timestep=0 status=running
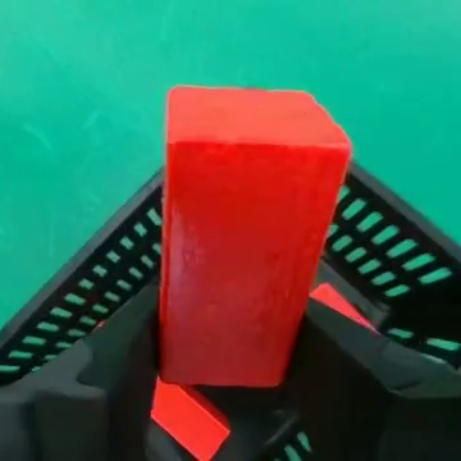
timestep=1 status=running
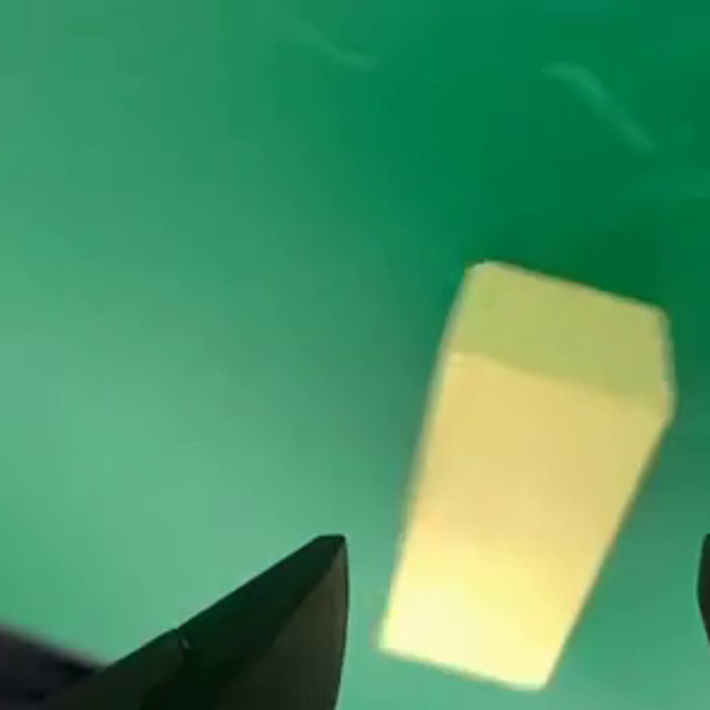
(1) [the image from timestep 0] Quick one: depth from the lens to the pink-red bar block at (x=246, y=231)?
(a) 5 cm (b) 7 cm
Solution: b
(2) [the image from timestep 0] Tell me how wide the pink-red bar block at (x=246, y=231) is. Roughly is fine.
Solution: 3 cm
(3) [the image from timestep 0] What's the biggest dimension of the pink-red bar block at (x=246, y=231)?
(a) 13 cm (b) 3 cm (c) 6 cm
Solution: c
